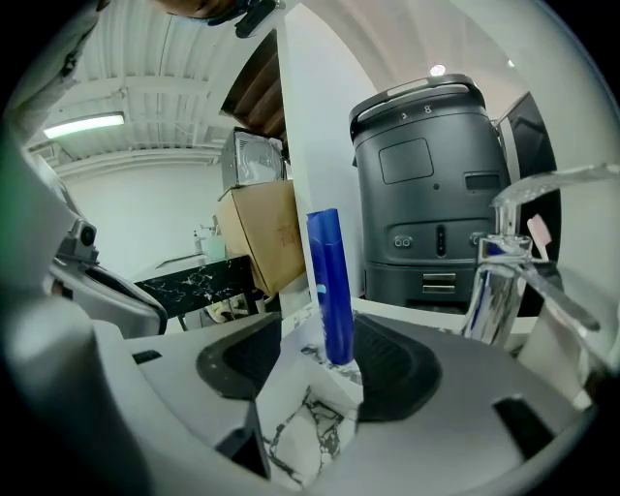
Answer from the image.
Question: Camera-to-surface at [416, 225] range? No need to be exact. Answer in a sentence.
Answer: It's about 15 in away.

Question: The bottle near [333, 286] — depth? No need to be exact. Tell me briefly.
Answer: Approximately 5 in.

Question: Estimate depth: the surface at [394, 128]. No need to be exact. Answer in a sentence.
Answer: The camera is 14 in from the surface at [394, 128].

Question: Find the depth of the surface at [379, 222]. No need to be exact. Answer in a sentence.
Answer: It's about 19 in away.

